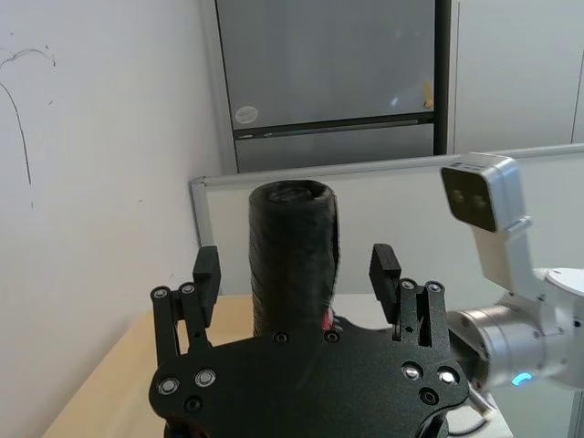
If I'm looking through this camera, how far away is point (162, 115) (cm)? Close to 70.7 centimeters.
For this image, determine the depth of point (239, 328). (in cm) I'd estimate 57.0 centimeters.
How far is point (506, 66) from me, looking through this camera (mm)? I'd say 910 millimeters.
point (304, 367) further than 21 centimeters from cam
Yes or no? No
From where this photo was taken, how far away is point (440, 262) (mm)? Maybe 859 millimeters.
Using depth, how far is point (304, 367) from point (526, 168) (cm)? ~87.2 centimeters
